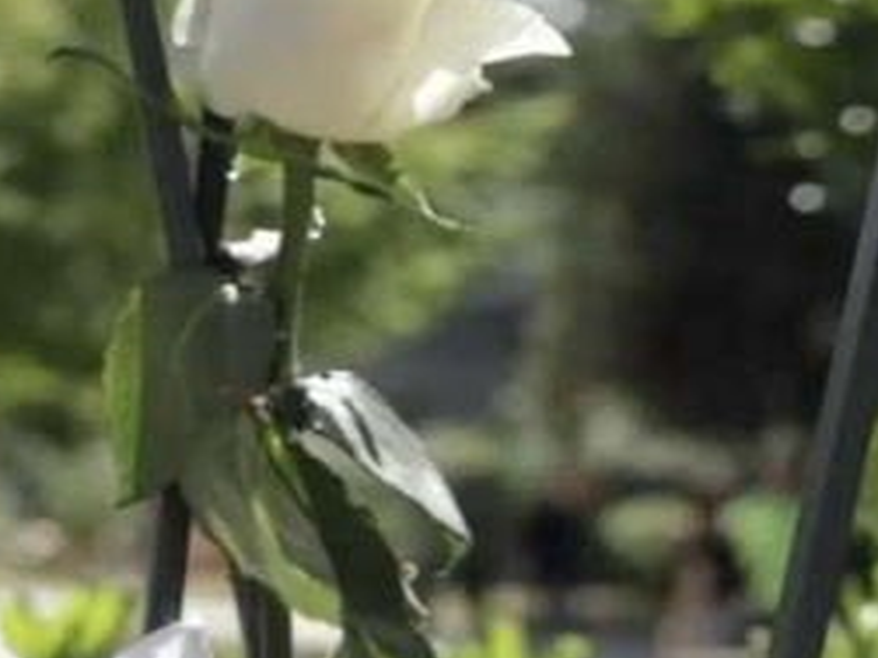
[request] If you measured straight from the surface at [313, 393] to the white rose at [348, 8] with a ruler, what would you get? In inches, please.
[reply] Approx. 3.1 inches
[request] The surface at [323, 558] is how far from the camera? In inches, please.
[reply] Approx. 42.4 inches
[request] I wonder if the surface at [795, 54] is further away from the camera than the surface at [313, 393].
[reply] Yes
[request] please estimate depth for the white rose
In inches, please.
[reply] Approx. 42.1 inches
